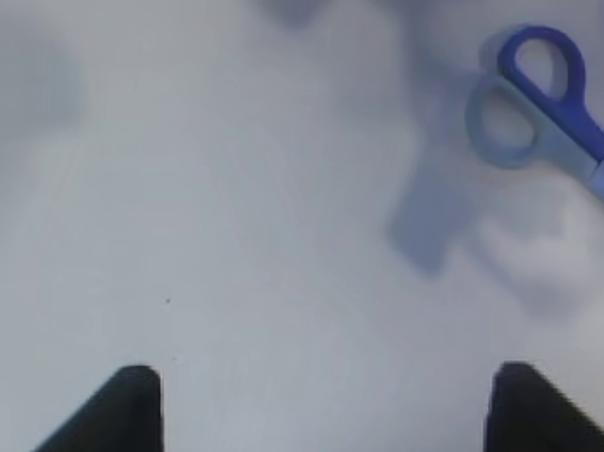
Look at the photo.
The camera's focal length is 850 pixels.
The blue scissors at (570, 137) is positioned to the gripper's right.
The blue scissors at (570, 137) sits 28.0 centimeters from the camera.
